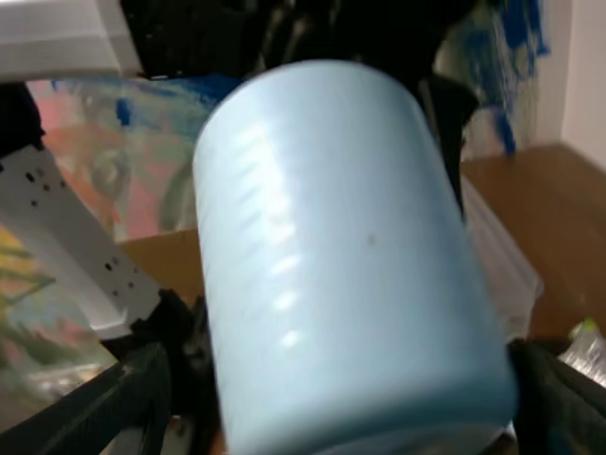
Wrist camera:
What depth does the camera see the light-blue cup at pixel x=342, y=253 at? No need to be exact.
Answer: Estimated at 0.08 metres.
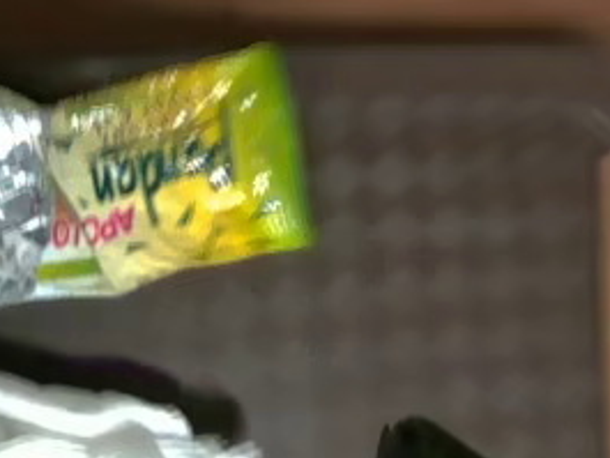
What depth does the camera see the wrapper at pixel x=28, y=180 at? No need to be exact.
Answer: Estimated at 0.18 metres.
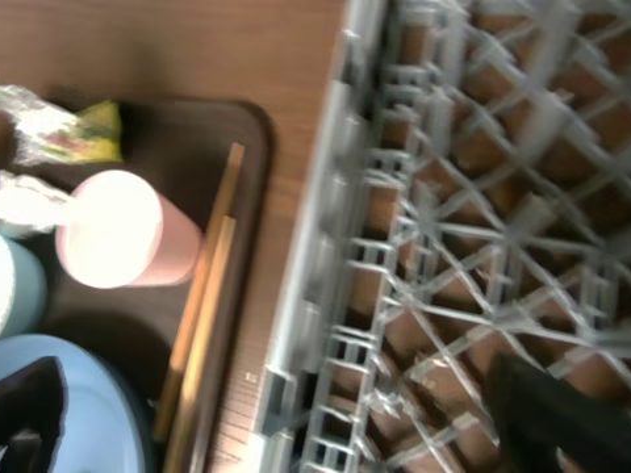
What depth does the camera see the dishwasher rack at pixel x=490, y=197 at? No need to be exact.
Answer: Estimated at 0.30 metres.
